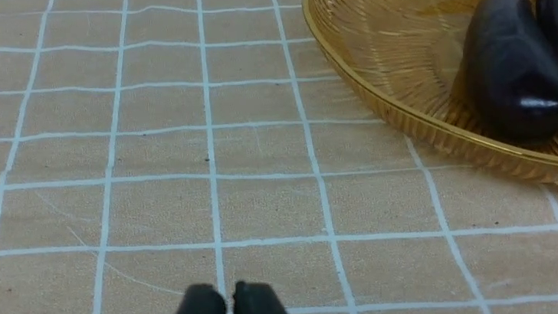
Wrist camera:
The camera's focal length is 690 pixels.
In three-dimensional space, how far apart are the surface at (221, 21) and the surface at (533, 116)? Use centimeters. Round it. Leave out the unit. 19
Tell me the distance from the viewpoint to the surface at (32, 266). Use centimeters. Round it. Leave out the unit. 27
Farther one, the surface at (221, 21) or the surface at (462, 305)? surface at (221, 21)
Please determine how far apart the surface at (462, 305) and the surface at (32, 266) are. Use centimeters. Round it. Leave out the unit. 17
